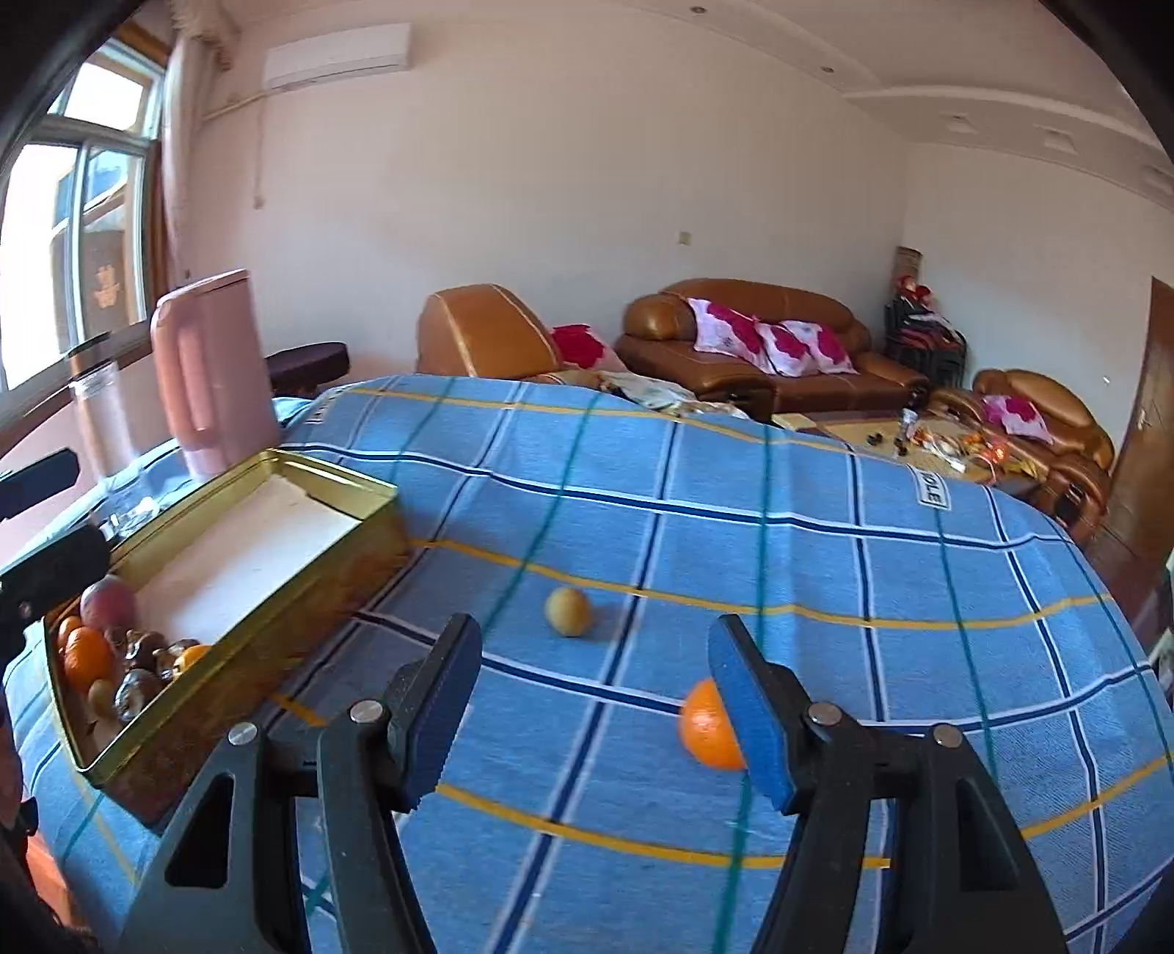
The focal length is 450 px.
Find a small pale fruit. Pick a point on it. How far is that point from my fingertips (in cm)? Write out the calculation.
Where the fingertips would meet: at (596, 629), depth ~ 12.9 cm
Small pale fruit: at (569, 610), depth ~ 24.6 cm
Forward = object depth - fingertip depth = 24.6 - 12.9 = 11.7 cm
Right of the fingertips ~ -1.4 cm
Down from the fingertips ~ 2.2 cm
Distance = sqrt(forward**2 + right**2 + down**2) = sqrt(11.7**2 + (-1.4)**2 + 2.2**2) = 12.0 cm
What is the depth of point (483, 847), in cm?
14.3
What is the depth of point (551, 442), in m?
0.378
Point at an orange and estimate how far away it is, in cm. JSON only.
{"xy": [706, 733], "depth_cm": 17.2}
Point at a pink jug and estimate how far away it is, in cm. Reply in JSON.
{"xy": [213, 379], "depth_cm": 33.7}
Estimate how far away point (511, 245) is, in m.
2.187
